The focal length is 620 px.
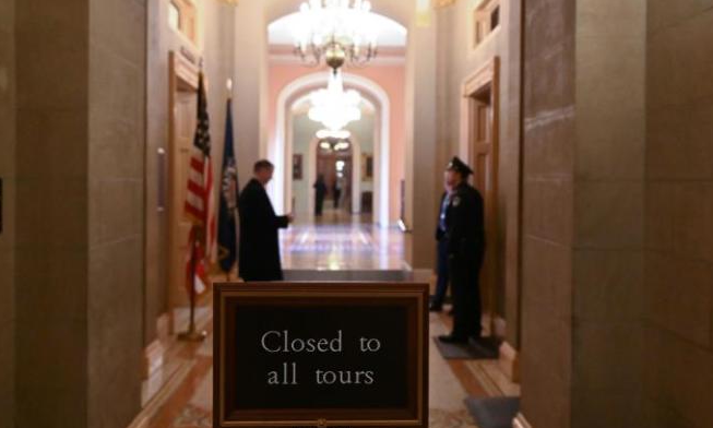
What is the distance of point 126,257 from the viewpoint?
3144 millimetres

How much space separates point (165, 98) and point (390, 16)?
18.7 feet

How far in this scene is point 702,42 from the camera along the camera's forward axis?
2.27 metres

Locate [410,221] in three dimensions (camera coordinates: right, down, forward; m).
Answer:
(0.79, 0.10, 9.17)

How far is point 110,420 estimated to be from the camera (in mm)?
2986

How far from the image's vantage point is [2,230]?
257 centimetres

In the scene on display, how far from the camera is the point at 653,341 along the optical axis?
2.68 m

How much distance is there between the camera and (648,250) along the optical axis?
2695 mm

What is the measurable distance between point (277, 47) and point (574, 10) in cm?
1433

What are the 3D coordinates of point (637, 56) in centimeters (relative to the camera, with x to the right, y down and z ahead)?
(121, -68, 267)

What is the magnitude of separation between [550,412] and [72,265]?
90.0 inches

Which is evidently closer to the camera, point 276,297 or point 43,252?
point 276,297

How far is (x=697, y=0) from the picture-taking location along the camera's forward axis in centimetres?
230

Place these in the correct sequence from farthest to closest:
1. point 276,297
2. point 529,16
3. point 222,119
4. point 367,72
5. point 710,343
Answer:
1. point 367,72
2. point 222,119
3. point 529,16
4. point 710,343
5. point 276,297

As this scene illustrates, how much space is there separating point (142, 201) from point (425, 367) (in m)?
2.22

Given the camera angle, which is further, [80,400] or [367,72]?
[367,72]

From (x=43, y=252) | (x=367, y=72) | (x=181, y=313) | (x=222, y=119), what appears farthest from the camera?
(x=367, y=72)

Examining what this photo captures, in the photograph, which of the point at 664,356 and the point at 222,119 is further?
the point at 222,119

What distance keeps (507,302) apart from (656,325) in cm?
216

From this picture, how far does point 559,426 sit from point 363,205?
24.1 m

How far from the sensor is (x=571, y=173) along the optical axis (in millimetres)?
2714

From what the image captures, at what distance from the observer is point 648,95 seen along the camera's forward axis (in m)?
2.66

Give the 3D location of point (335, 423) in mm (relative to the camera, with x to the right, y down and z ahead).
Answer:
(-57, 560, 1684)
